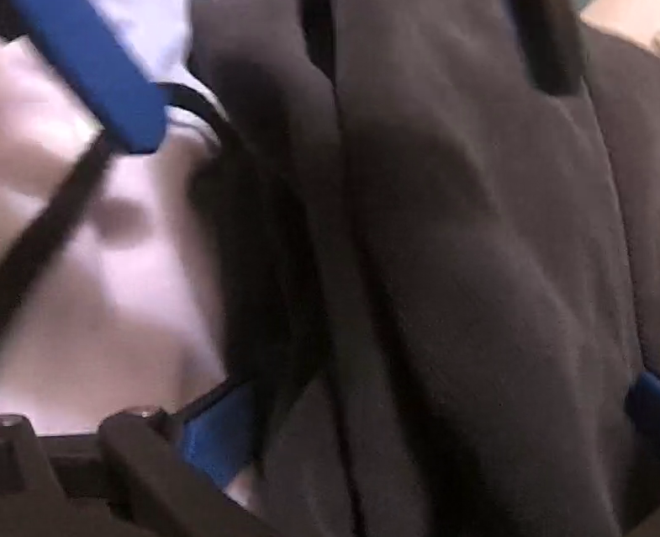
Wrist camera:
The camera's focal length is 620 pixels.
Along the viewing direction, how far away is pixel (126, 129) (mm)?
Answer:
138
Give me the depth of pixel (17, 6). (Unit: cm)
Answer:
11.5
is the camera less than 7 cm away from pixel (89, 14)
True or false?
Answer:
false
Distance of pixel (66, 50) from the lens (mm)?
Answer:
124
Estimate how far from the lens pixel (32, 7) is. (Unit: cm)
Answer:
11.7
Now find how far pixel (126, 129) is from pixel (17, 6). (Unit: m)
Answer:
0.039
